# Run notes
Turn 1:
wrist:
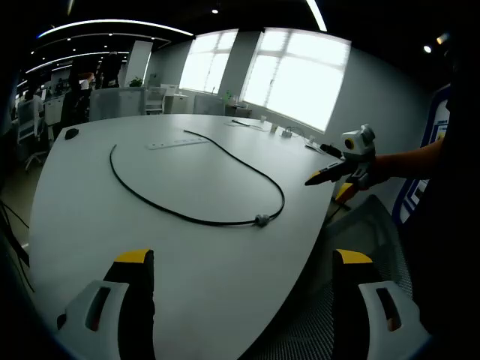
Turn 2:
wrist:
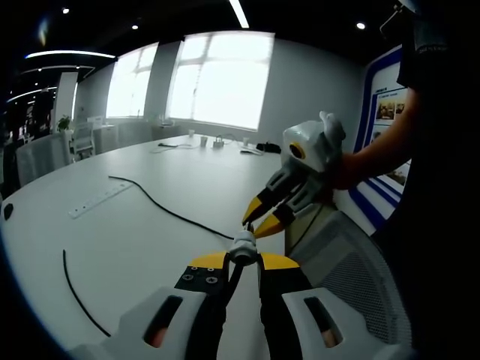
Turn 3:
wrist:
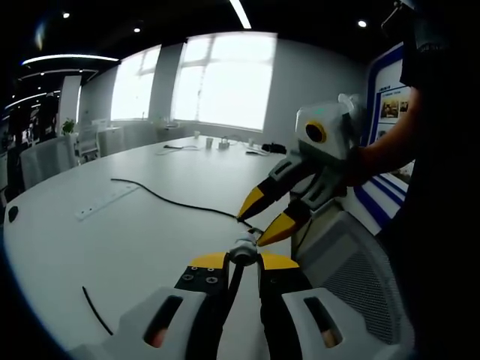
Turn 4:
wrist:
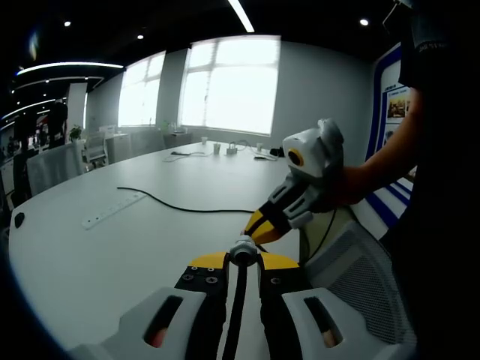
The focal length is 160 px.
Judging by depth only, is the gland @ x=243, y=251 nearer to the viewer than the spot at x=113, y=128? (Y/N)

Y

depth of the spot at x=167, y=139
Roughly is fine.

2539 millimetres

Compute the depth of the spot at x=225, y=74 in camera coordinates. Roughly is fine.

2332 millimetres

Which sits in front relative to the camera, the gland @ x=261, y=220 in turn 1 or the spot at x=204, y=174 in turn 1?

the gland @ x=261, y=220 in turn 1

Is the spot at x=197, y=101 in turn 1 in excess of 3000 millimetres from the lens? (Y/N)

N

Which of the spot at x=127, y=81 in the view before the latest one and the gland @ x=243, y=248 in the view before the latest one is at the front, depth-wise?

the gland @ x=243, y=248 in the view before the latest one

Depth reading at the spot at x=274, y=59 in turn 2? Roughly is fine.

1920 millimetres

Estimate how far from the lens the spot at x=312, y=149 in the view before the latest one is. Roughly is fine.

186 millimetres

